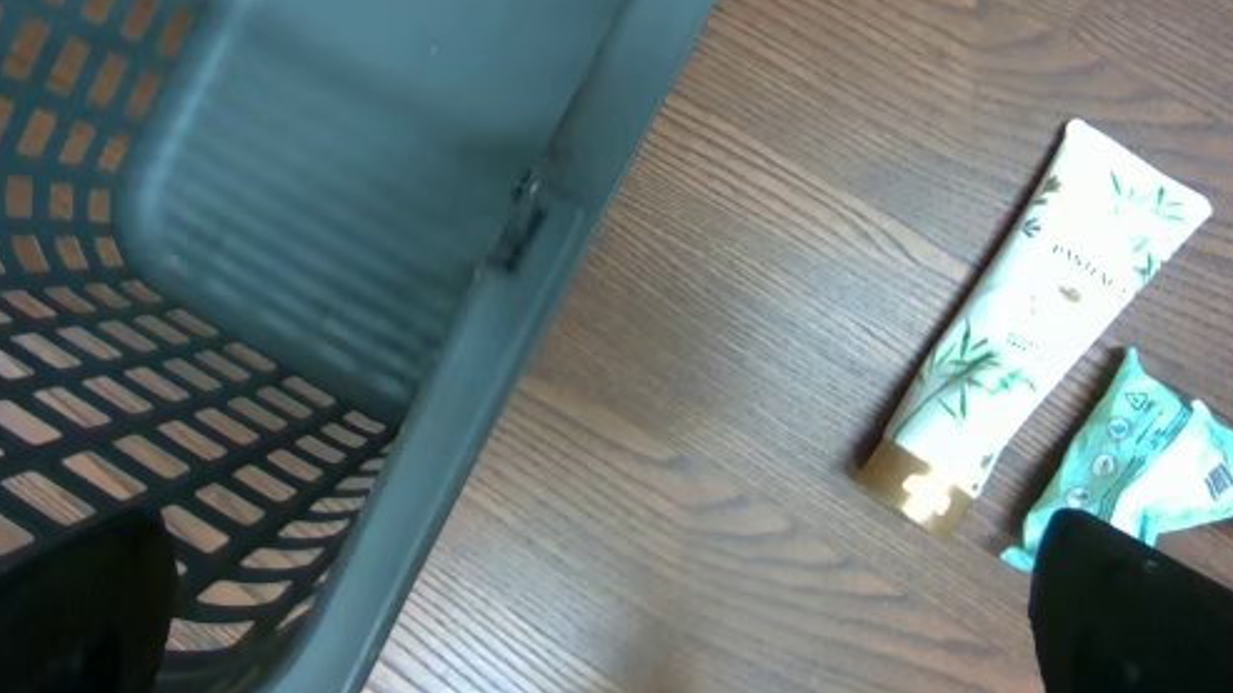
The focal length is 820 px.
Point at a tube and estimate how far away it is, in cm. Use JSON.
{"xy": [1114, 216], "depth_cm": 39.1}
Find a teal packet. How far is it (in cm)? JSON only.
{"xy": [1164, 469], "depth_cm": 36.6}
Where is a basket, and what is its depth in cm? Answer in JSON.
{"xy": [233, 63], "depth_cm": 46.4}
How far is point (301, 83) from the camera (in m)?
0.46
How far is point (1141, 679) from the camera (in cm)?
7.7
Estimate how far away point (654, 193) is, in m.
0.43
